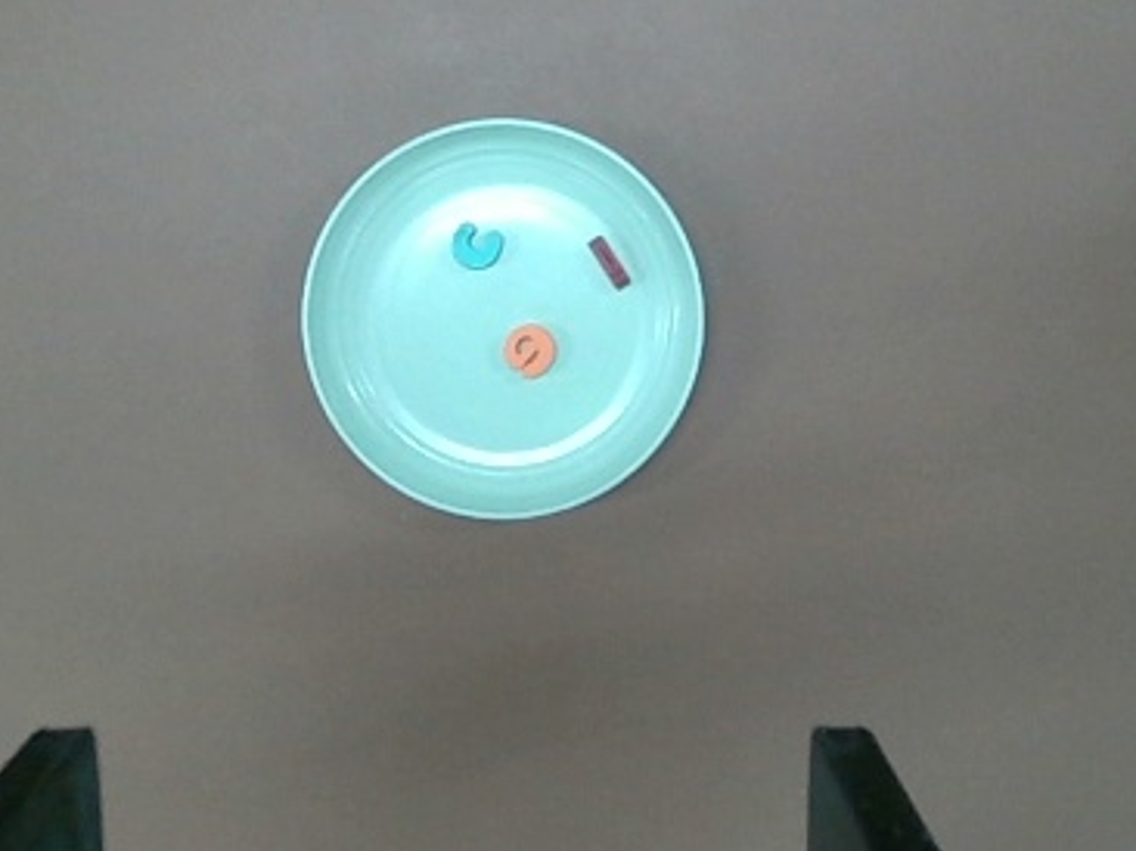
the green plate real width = 198 millimetres.
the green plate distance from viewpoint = 607 millimetres.
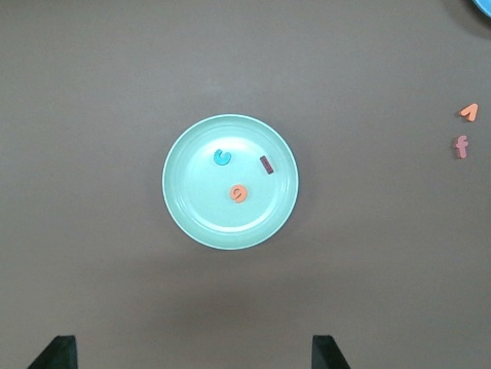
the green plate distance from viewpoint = 595 millimetres.
